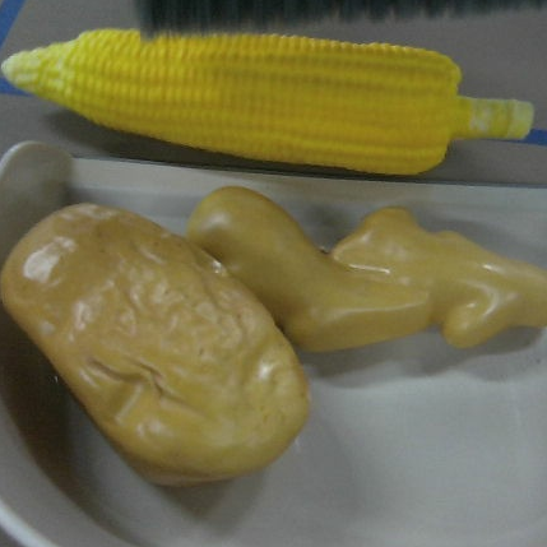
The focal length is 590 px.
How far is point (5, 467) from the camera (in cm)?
15.6
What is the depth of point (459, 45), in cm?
30.6
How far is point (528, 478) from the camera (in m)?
0.19
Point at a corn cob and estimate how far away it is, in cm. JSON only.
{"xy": [372, 107], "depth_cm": 21.7}
